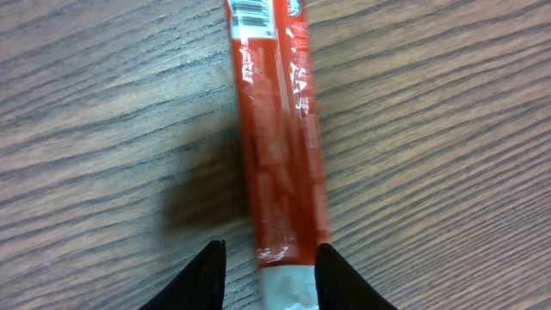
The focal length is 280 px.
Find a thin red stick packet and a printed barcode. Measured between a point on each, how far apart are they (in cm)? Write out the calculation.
Thin red stick packet: pixel (269, 34), depth ≈ 10.1 cm
Printed barcode: pixel (251, 24), depth ≈ 10.0 cm
Gap across the image ≈ 0.7 cm
Depth gap = 10.1 - 10.0 = 0.1 cm
Total distance = sqrt(gap across the image^2 + depth gap^2) = sqrt(0.7^2 + 0.1^2) = 0.7 cm
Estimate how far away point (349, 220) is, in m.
0.118
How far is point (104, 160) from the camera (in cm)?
10.2
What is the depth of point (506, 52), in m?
0.119
